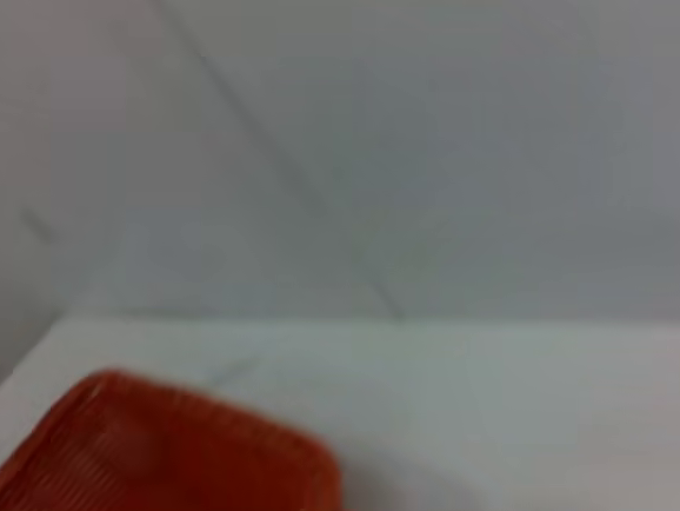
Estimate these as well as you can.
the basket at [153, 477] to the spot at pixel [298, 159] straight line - 245 millimeters
